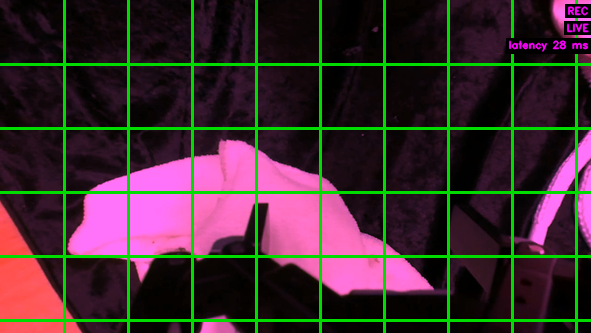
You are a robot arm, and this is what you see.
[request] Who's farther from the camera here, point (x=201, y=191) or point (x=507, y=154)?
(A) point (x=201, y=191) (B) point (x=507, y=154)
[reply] B
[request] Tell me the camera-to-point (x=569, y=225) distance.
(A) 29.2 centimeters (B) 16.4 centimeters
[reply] A
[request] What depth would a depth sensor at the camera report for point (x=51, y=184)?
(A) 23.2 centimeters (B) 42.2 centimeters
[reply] A
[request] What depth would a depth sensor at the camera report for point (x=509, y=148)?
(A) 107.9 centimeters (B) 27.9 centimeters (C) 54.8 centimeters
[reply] B
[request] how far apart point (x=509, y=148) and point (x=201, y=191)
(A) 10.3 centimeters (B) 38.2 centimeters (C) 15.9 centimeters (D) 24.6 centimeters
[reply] D
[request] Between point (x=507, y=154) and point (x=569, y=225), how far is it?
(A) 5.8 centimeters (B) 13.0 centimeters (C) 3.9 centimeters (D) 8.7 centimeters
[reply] D
